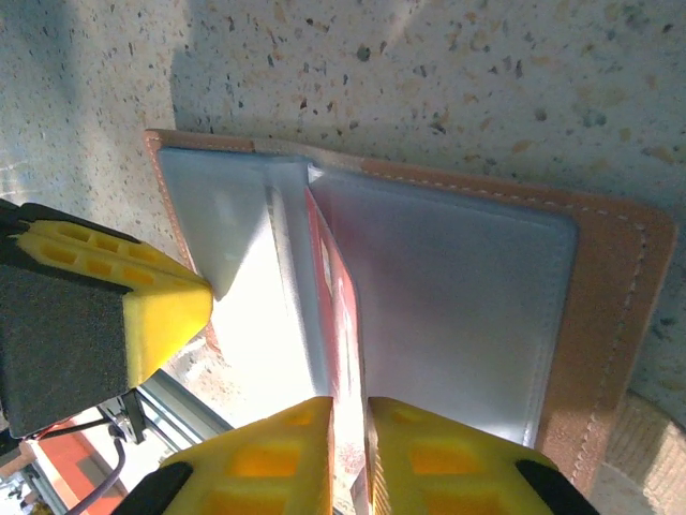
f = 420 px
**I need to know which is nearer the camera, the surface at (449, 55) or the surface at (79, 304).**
The surface at (449, 55).

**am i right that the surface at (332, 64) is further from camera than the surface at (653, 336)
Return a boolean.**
True

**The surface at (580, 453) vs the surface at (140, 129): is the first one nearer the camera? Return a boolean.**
True

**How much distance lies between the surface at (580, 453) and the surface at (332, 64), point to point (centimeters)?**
Roughly 10.9 centimeters.

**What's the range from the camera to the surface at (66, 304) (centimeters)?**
Roughly 11.8 centimeters.

